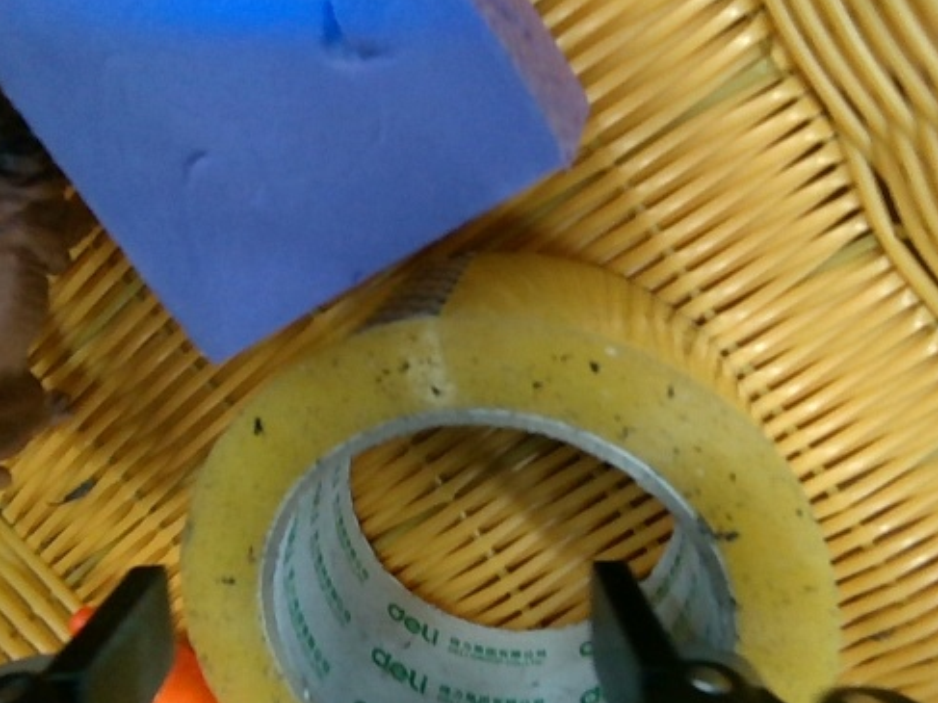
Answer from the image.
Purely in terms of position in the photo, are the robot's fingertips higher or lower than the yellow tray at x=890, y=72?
lower
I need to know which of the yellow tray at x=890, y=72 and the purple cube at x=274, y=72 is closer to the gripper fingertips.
the purple cube
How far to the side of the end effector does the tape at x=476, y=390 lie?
0.017 meters to the right
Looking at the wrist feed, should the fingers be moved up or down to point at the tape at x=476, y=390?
up
